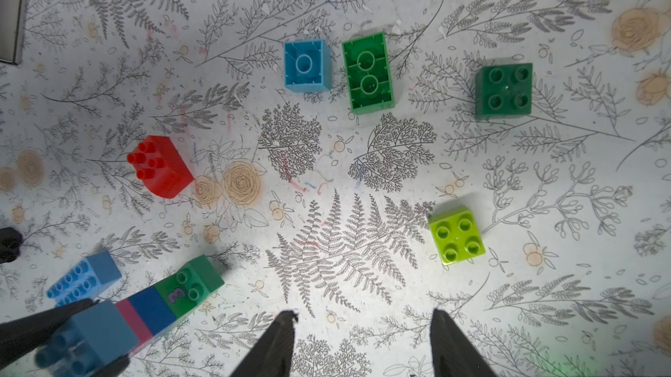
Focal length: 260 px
> How far to go forward till I'm level with the lime brick seen at (455, 233)?
89 millimeters
> Where does the lime brick seen at (455, 233) sit, left or right, with respect to the gripper?
right
